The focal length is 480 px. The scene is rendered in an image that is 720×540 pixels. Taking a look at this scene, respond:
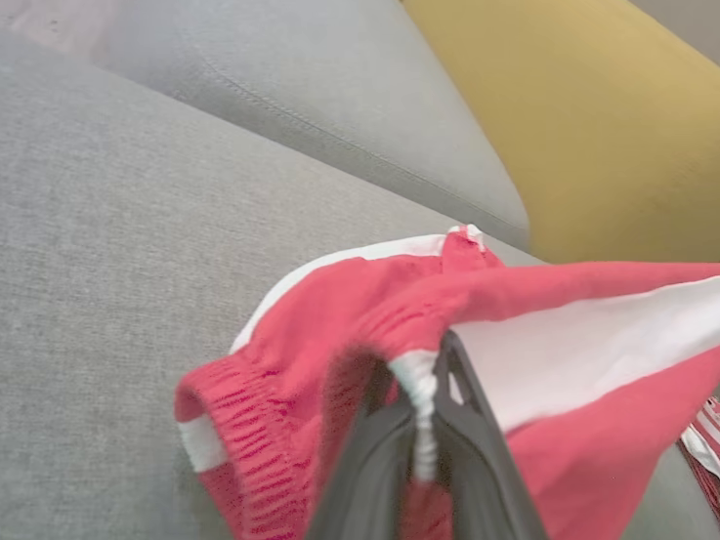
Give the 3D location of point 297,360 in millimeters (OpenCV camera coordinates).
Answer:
(-20, 29, 156)

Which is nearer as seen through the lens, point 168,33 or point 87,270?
point 87,270

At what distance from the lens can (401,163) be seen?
577 mm

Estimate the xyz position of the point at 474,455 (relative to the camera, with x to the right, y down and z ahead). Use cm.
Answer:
(1.7, 2.8, 6.9)

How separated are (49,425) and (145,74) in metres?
0.438

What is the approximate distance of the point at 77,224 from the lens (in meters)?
0.202

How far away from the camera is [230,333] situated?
7.97 inches

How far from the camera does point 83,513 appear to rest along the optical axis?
135 millimetres

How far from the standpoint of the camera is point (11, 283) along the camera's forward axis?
170mm

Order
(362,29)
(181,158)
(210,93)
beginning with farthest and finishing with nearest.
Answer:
(362,29) → (210,93) → (181,158)

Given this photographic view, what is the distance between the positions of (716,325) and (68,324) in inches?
10.10

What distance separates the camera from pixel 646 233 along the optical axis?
2.251 ft

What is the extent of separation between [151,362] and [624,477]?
0.160 metres

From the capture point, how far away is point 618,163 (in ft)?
2.283

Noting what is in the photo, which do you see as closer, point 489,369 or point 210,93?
point 489,369

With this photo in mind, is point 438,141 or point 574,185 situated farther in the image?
point 574,185

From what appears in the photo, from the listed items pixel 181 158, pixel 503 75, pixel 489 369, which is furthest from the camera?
pixel 503 75

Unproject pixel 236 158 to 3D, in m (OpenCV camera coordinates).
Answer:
(-0.075, -0.069, 0.314)

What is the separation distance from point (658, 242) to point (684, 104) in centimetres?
20.3

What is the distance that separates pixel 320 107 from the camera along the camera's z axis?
0.530 metres

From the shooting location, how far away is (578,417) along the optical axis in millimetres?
130

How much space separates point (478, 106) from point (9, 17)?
2.847ft

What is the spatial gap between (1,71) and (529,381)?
0.919 ft
